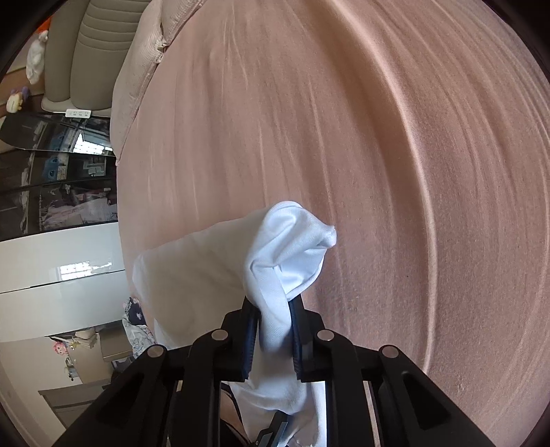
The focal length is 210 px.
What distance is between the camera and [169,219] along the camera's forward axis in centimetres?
28.2

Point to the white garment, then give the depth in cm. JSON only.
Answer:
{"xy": [285, 248], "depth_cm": 10.5}

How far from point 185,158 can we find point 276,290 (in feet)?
0.667

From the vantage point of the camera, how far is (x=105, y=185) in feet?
3.919

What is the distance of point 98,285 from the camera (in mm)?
1156

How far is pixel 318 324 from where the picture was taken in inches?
3.55

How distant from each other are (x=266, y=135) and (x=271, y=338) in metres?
0.123

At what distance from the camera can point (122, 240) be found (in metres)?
0.729

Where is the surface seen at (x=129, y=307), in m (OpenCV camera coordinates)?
(-0.542, 0.259, 0.627)

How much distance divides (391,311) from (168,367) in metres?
0.102

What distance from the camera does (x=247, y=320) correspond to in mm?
92

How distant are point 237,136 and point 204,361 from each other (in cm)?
15.2

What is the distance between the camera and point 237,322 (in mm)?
92

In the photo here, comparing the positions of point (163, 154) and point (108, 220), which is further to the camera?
point (108, 220)

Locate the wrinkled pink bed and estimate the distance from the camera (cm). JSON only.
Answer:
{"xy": [413, 172], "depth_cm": 7.4}

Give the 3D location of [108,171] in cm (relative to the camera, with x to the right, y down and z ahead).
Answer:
(-128.7, -51.7, 121.4)

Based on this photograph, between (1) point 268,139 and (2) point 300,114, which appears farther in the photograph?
(1) point 268,139

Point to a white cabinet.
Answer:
(52, 268)

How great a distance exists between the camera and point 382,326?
9.2 centimetres

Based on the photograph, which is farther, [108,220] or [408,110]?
[108,220]
